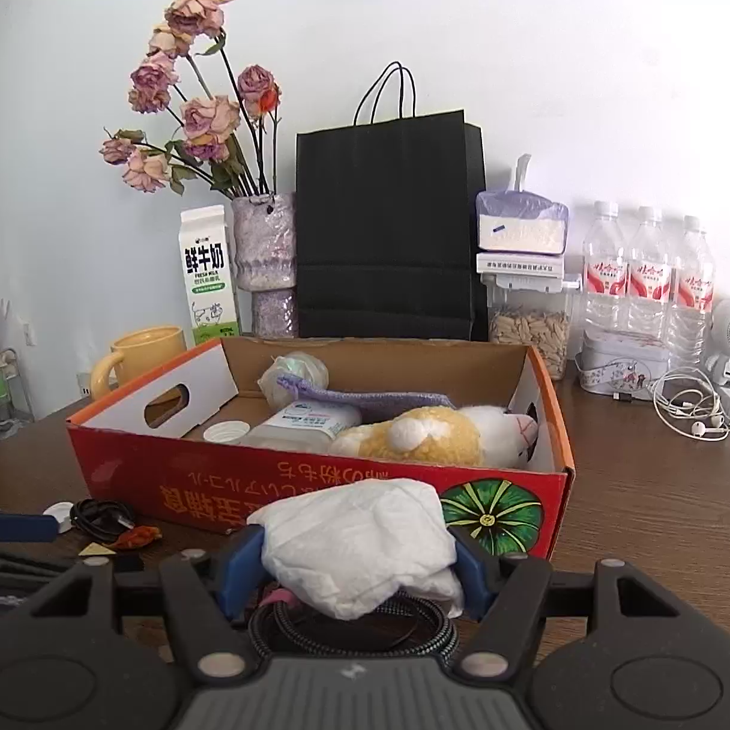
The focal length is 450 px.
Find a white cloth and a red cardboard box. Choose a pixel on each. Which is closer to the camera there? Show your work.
White cloth: pixel (346, 546), depth ≈ 11.4 cm
Red cardboard box: pixel (142, 451), depth ≈ 25.5 cm
Comparison: 11.4 < 25.5
Answer: white cloth
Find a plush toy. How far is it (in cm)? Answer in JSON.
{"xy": [436, 435], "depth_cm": 22.8}
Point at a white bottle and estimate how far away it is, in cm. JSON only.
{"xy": [606, 262], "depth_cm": 46.5}
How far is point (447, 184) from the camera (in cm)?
45.8
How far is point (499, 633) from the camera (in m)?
0.064
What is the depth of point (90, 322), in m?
1.091
